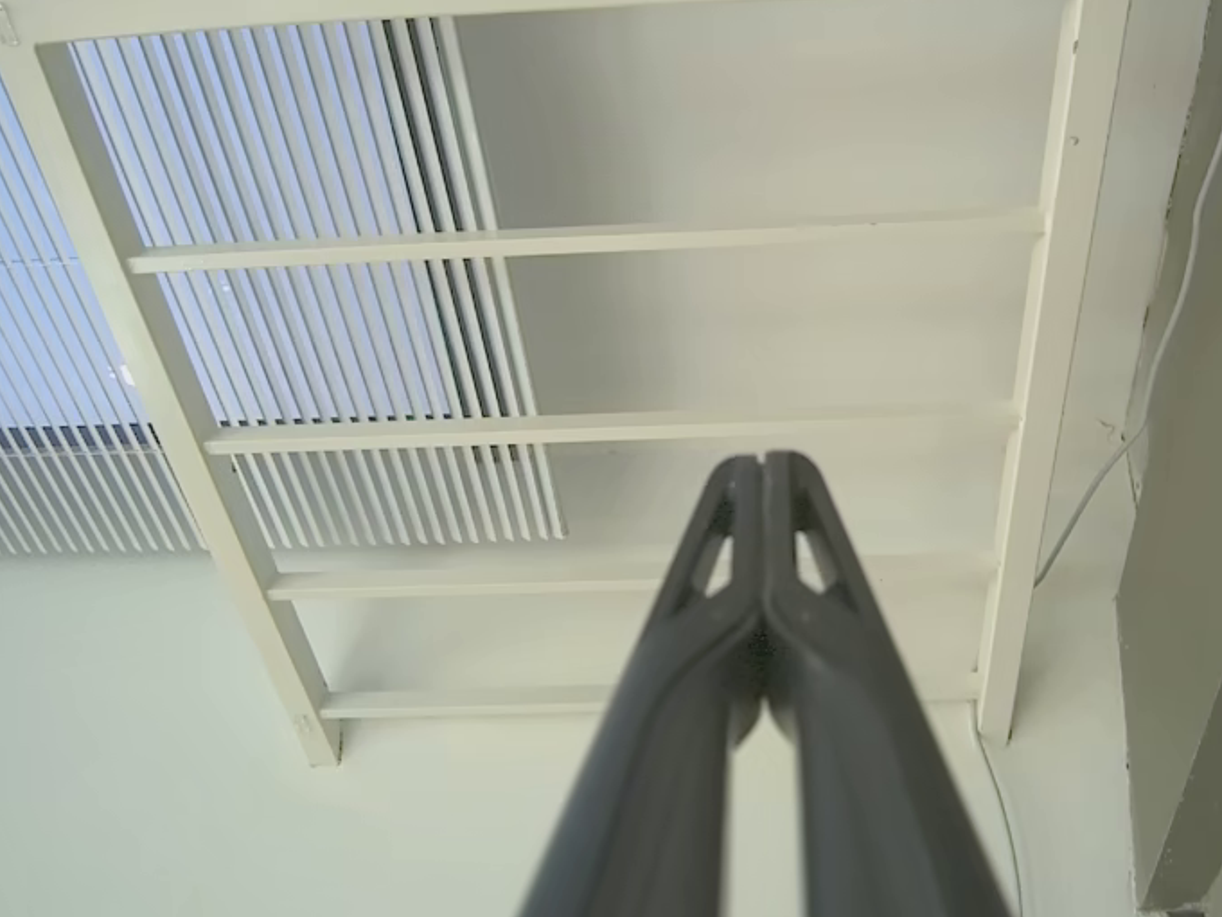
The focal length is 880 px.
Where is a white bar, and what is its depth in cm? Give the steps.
Position in the image: (586, 240)
Endpoints: (128, 260), (1043, 220)
Apparent size = √((1043 - 128)² + (260 - 220)²) = 916 px
Actual size ≈ 83.0 cm
Distance = focal length × actual size / apparent size = 880 × 83.0 / 916 = 79.7 cm
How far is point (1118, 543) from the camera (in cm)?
112.2
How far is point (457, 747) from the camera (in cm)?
115.6
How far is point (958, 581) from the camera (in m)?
1.105
